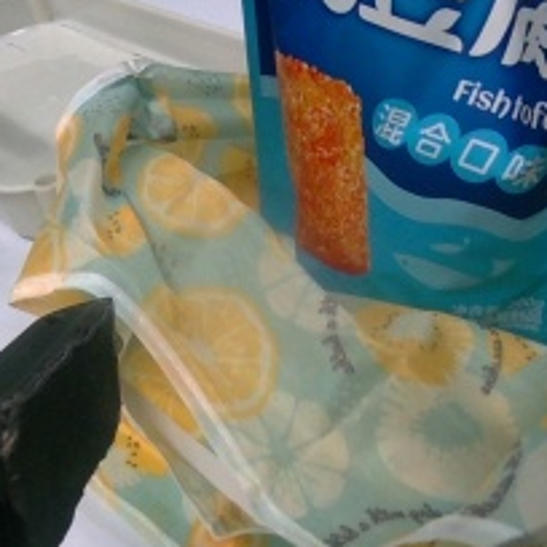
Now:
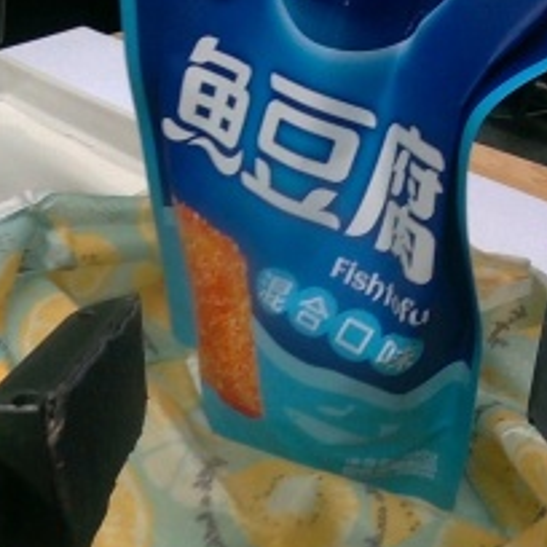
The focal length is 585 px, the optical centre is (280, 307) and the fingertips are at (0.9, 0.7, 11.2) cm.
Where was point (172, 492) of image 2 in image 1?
[297, 319]
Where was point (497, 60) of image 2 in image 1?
out of view
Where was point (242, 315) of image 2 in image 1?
[353, 160]
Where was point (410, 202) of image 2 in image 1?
out of view
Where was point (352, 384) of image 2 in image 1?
[472, 211]
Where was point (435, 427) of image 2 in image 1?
out of view
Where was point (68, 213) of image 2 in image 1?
[168, 84]
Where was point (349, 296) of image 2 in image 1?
[473, 117]
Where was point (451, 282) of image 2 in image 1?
out of view
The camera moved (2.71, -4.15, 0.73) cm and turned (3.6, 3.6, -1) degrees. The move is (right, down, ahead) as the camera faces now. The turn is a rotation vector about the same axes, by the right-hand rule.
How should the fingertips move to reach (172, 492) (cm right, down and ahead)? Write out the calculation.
In image 1: (297, 319)
Lens distortion: small
With the camera's turn undone = (297, 319) rotated by (-3.6, -3.6, 1) degrees = (260, 356)
Parallax in y = 356 - 492 = -136 px
Pixels from centre = 356 - 307 = 49 px
Depth = (focal length × move down - pixels from centre × move ahead) / parallax = (585 × (-4.15) - 49 × 0.73) / (-136) = (-2427.75 - 35.77) / (-136) = -2463.52 / (-136) = 18.1 cm
Right of the camera = (x - centre x) × depth / focal length = (172 - 280) × 18.1 / 585 = -3.3 cm
Down from the camera = (y - centre y) × depth / focal length = (492 - 307) × 18.1 / 585 = 5.7 cm
From the fingertips = (right, down, depth) - fingertips = (-3.3, 5.7, 18.1) - (0.9, 0.7, 11.2) = (-4.2, 5.0, 6.9) cm
Would closing now pinch that exact spot? no
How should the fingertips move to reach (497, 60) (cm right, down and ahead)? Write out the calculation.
In image 1: out of view, so can't triangulate
Depth ≈ 12.3 cm
Right of the camera = (x - centre x) × depth / focal length = (497 - 280) × 12.3 / 585 = 4.6 cm
Down from the camera = (y - centre y) × depth / focal length = (60 - 307) × 12.3 / 585 = -5.2 cm
From the fingertips = (right, down, depth) - fingertips = (4.6, -5.2, 12.3) - (0.9, 0.7, 11.2) = (3.7, -5.9, 1.1) cm
Would closing now pinch that exact spot? no
